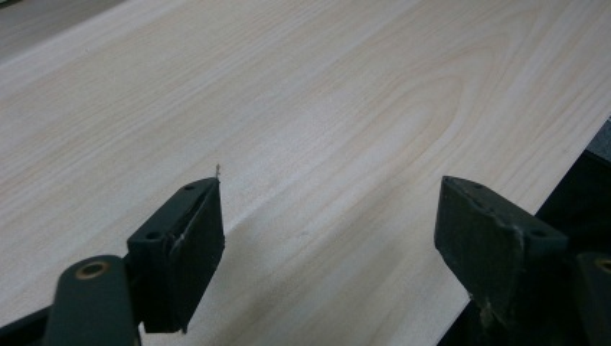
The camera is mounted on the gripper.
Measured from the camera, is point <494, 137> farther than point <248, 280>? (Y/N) Y.
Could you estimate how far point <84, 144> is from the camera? 5.1 inches.
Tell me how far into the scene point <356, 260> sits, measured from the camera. 4.6 inches.
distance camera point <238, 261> 4.5 inches.
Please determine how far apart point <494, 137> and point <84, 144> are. 7.1 inches.
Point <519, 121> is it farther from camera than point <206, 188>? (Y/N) Y.
